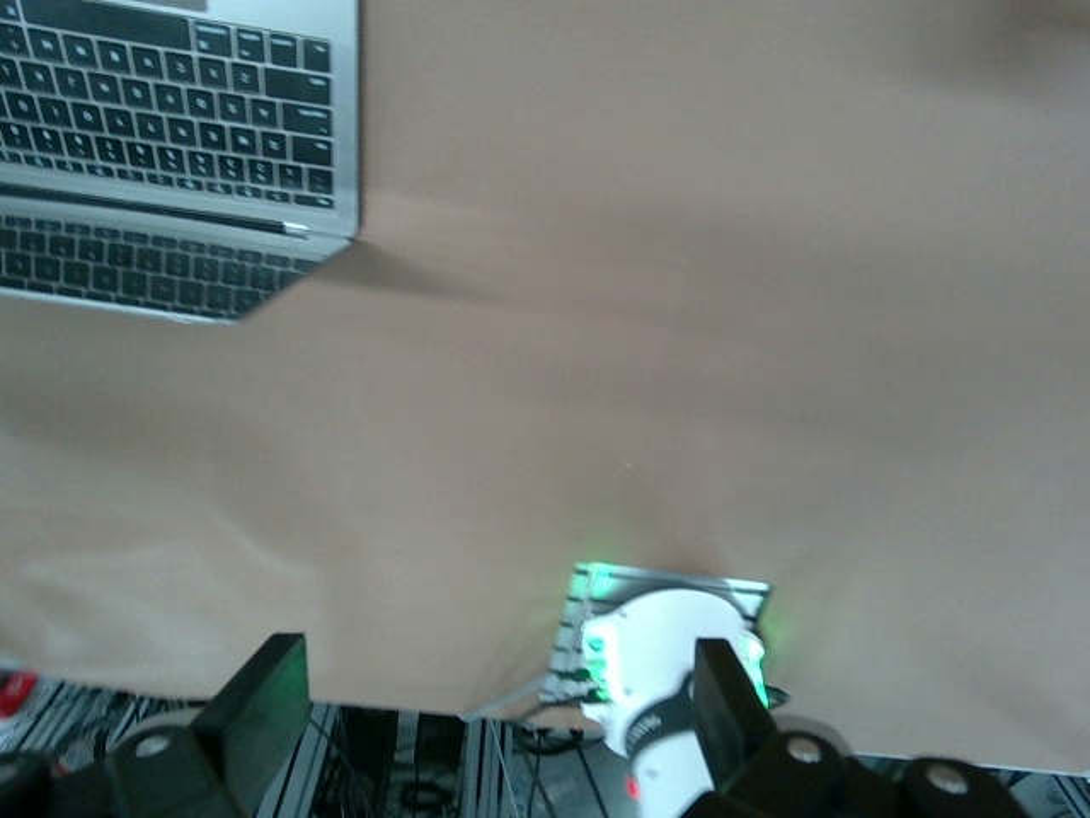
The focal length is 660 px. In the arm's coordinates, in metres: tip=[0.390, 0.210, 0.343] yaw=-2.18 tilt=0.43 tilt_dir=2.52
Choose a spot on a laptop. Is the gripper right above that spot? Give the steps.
Laptop: at (171, 154)
Going straight down, the gripper lands at: (528, 239)
Error right in the image ≈ -0.228 m
Error up in the image ≈ 0.063 m
Image right, in the arm's axes = (cos(yaw), sin(yaw)) = (cos(-2.18), sin(-2.18)) = (-0.572, -0.820)
Image up, in the arm's axes = (-sin(yaw), cos(yaw)) = (0.820, -0.572)
Move = error right · image right + error up · image up = -0.228 · (-0.572, -0.820) + 0.063 · (0.820, -0.572) = (0.182, 0.151) m
New position = tip + move = (0.390, 0.210) + (0.182, 0.151) = (0.572, 0.361) m
Length of the move = √(0.182² + 0.151²) = 0.236 m
Lined up (within 0.02 m)? 0.236 ≥ 0.02, so no
